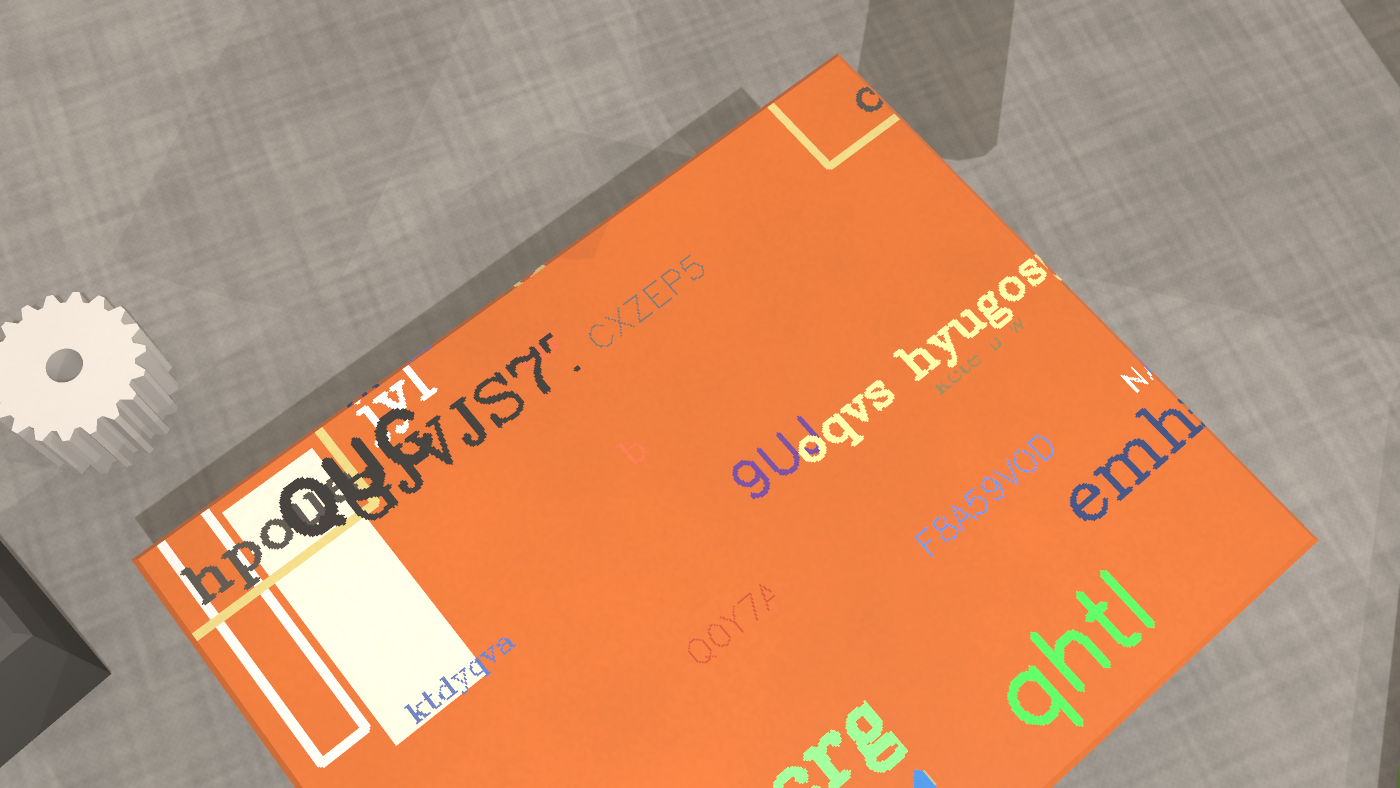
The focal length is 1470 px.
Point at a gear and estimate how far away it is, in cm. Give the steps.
Position in the image: (83, 383)
Edge pixels: (89, 302), (89, 466)
Size in the image = 466 - 302 = 164 px
Physical size ≈ 2.5 cm
Depth = focal length × physical size / size in the image = 1470 × 2.5 / 164 = 22.4 cm
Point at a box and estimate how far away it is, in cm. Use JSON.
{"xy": [737, 505], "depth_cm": 18.9}
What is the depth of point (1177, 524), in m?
0.190
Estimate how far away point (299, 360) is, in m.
0.236
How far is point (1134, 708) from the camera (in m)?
0.182
